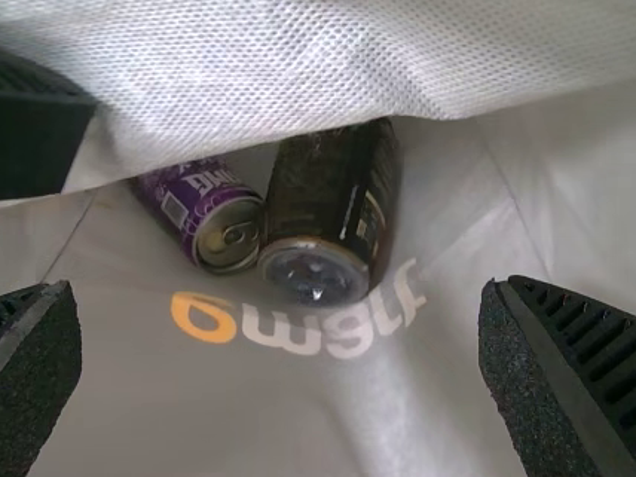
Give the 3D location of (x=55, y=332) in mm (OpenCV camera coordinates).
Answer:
(-47, 17, 105)

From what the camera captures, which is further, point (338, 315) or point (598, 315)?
point (338, 315)

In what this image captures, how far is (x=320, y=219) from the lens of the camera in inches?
11.99

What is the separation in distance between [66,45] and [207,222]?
0.211 meters

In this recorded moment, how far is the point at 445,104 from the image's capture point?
111mm

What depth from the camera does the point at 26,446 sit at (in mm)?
92

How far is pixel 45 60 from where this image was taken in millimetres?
118

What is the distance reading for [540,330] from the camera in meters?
0.093

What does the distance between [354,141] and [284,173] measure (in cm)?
4.3

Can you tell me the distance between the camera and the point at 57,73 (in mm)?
120

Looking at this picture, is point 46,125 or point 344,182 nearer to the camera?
point 46,125

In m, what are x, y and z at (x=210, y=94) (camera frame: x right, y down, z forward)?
(-0.021, -0.028, 0.116)

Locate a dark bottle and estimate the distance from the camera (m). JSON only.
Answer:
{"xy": [329, 214], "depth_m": 0.305}

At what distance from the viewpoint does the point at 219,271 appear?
339 mm

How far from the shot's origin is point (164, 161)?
0.429 feet

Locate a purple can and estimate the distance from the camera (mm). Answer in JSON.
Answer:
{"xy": [198, 211], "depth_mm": 327}

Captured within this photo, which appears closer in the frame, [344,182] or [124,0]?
[124,0]

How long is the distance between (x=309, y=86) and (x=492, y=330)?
2.24 inches
